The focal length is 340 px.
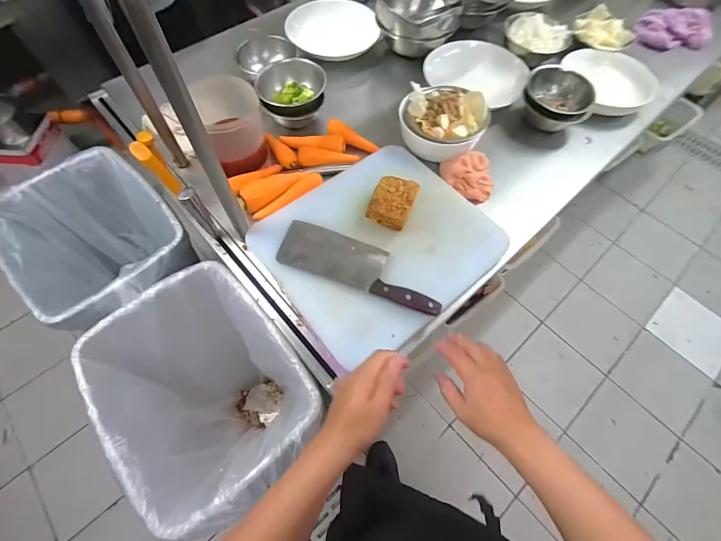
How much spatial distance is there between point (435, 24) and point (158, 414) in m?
1.156

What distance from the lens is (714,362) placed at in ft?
4.576

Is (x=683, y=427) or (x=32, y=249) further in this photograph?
(x=683, y=427)

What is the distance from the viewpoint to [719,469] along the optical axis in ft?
3.914

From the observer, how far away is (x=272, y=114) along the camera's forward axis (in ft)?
2.514

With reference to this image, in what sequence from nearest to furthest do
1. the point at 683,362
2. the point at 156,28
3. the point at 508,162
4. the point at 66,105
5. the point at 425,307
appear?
1. the point at 156,28
2. the point at 425,307
3. the point at 508,162
4. the point at 683,362
5. the point at 66,105

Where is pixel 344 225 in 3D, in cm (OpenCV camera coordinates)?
(-2.9, -8.4, 63.0)

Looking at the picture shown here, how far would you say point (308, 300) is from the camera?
0.576m

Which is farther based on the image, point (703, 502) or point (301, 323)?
point (703, 502)

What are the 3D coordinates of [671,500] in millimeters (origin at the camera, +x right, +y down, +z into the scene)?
(1054, 779, 1152)

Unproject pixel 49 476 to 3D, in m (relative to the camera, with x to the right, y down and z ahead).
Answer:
(-1.082, 0.718, 1.186)

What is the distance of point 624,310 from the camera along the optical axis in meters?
1.423

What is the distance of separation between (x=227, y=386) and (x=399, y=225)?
0.745 meters

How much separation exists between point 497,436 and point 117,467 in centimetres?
66.0

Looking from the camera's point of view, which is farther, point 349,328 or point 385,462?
point 385,462

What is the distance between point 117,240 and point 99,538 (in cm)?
99.0

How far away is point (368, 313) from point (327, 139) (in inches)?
16.57

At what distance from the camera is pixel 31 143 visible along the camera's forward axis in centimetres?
143.7

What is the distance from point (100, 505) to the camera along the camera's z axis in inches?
46.45

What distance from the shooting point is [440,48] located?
0.846m

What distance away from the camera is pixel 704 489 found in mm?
1167

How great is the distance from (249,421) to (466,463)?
698mm

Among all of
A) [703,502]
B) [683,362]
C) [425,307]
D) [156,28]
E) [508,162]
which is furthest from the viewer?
[683,362]
